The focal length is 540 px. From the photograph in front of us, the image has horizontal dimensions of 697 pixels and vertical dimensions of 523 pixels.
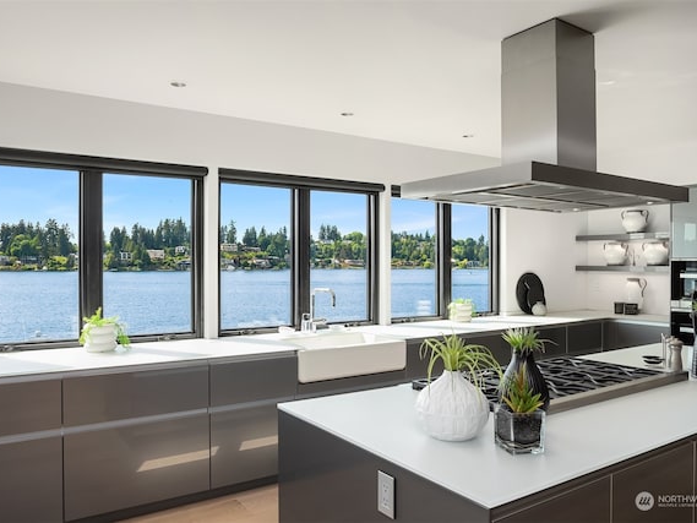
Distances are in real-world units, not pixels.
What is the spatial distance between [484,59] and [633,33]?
27.5 inches

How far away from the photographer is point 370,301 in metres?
4.91

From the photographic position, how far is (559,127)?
2.47 metres

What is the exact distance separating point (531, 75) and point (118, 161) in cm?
263

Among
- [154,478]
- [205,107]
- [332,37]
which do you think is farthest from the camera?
[205,107]

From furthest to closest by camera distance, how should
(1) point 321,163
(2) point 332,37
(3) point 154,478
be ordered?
(1) point 321,163 → (3) point 154,478 → (2) point 332,37

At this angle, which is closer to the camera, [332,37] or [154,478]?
[332,37]

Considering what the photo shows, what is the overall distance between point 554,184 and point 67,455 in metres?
2.81

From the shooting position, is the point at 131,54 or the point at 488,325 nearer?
the point at 131,54

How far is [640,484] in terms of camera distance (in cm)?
177

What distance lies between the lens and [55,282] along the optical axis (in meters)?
3.52

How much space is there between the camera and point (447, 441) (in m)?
1.83

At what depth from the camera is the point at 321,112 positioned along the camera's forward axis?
3.90 m

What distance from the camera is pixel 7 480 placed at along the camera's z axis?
2728 mm

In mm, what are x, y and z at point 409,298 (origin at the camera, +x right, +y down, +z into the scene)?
(585, 352, 5189)

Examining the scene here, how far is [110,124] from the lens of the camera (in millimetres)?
3578

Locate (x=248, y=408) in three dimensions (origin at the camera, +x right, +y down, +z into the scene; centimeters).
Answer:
(-65, 95, 346)

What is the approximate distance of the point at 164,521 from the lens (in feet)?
10.3

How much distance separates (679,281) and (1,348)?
5512 millimetres

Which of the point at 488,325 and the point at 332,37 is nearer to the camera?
the point at 332,37

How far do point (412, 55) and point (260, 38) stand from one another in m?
0.80

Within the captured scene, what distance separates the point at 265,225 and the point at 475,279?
2.44 m

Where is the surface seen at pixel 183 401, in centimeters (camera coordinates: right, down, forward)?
(-100, 84, 323)
